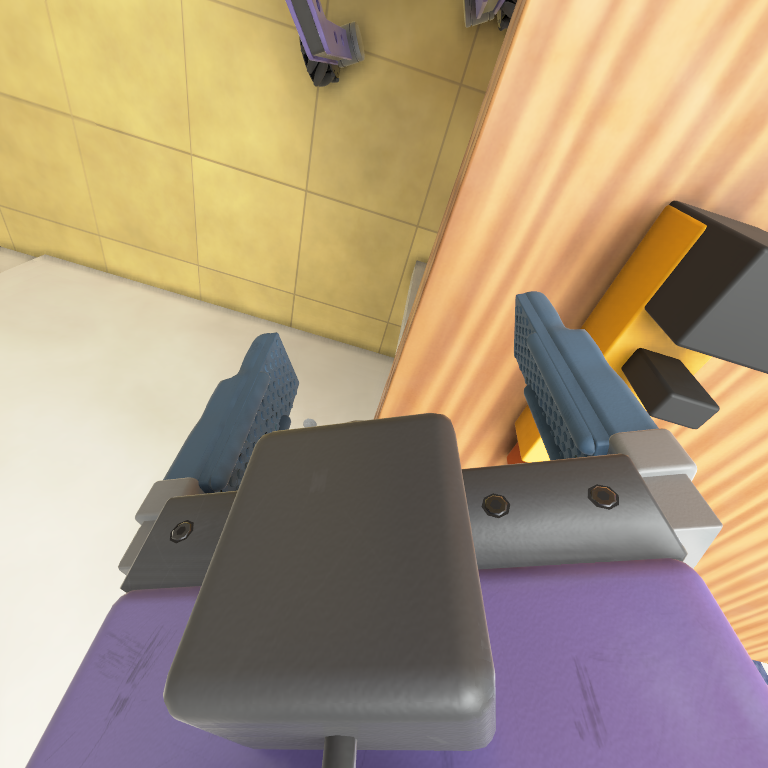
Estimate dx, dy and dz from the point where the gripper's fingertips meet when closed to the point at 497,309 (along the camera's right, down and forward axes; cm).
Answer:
(6.8, -3.1, 8.7)

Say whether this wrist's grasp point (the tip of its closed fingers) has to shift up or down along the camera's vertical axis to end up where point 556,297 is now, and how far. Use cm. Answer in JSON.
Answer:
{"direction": "up", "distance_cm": 3.6}

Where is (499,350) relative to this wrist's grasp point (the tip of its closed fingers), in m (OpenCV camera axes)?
(0.075, -0.006, 0.106)

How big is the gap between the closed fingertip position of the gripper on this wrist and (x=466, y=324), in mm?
111

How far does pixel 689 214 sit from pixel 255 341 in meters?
0.208

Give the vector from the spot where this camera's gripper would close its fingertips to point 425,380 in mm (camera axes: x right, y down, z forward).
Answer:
(26, 15, 131)

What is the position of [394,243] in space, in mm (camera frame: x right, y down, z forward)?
(28, -381, 1019)

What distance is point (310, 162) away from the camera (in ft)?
3.038

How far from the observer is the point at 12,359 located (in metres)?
0.861

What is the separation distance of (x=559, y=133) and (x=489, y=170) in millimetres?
35

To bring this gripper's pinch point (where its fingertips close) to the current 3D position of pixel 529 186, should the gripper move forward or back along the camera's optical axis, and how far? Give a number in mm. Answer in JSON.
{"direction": "forward", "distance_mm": 42}

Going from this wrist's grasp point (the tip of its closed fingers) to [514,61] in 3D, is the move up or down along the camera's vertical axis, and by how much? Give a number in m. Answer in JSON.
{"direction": "up", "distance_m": 0.128}

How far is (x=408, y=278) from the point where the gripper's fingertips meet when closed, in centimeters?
96.3

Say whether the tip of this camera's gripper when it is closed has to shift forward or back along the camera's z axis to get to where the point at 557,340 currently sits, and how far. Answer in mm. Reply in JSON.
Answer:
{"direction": "back", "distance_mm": 43}

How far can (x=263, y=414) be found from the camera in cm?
13.2

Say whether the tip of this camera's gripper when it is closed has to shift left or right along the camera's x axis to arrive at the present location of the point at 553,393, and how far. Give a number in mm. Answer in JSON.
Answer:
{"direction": "right", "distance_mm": 40}

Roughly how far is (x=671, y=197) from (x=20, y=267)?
1.546 m

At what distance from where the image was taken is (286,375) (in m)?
0.158

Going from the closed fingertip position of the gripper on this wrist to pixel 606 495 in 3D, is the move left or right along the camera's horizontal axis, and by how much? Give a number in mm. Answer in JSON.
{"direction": "right", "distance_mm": 32}

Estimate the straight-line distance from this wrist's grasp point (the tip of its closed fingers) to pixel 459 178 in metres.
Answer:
0.128
